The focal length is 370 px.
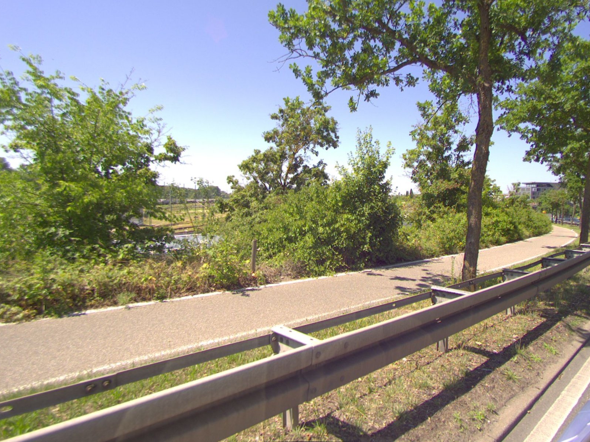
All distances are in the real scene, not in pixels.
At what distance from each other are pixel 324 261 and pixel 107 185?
14.3ft

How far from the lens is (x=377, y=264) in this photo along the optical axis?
882 cm

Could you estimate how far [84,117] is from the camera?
610 centimetres

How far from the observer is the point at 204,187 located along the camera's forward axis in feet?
25.3

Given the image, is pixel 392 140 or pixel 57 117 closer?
pixel 57 117

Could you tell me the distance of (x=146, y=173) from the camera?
880 cm

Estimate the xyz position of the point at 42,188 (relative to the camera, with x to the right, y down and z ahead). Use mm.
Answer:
(-4542, -569, 6783)

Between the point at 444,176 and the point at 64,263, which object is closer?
the point at 64,263

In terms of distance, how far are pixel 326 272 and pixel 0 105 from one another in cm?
605

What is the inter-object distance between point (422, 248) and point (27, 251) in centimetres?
925

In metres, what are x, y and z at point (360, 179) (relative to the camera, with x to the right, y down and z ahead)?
(1.54, -0.92, 8.52)

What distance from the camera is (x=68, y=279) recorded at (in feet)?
15.4

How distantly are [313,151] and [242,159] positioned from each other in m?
3.18

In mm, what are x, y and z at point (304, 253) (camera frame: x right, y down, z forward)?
(200, 634, 7385)

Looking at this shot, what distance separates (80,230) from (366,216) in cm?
570

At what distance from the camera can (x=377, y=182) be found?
31.0ft

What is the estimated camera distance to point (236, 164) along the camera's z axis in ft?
50.1

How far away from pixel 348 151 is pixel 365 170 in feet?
2.01

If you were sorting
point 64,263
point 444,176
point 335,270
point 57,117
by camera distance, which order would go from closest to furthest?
point 64,263 → point 57,117 → point 335,270 → point 444,176

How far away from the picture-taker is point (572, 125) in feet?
47.7

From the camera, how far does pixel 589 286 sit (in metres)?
6.54

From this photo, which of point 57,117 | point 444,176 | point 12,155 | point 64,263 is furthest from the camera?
point 444,176

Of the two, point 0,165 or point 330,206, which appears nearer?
point 0,165
